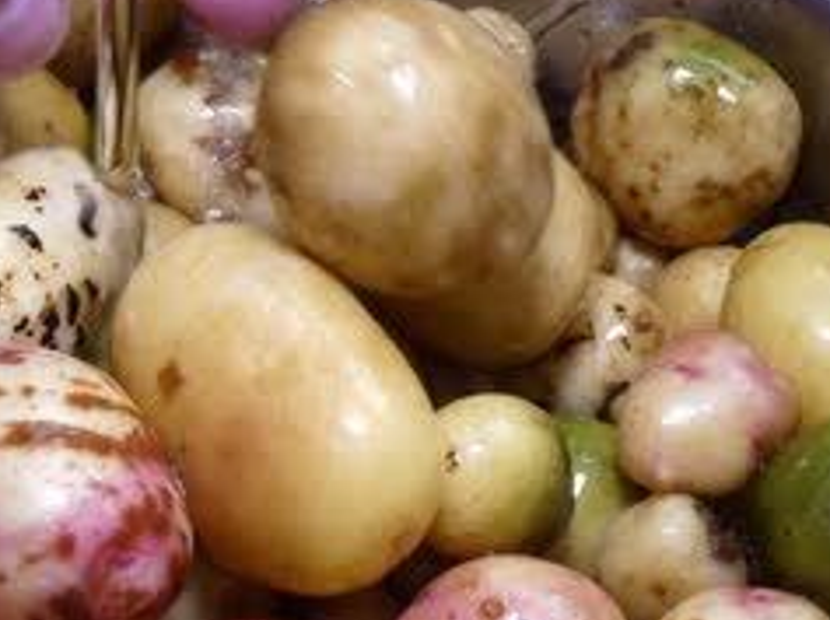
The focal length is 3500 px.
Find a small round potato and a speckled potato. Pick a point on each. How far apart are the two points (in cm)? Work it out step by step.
Small round potato: pixel (404, 145), depth ≈ 53.5 cm
Speckled potato: pixel (278, 411), depth ≈ 52.6 cm
Gap in the image plane ≈ 4.5 cm
Depth gap = 53.5 - 52.6 = 0.9 cm
Straight-line distance = sqrt(gap in the image plane^2 + depth gap^2) = sqrt(4.5^2 + 0.9^2) = 4.6 cm
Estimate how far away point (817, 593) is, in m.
0.546
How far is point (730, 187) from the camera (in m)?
0.601
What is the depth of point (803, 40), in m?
0.604
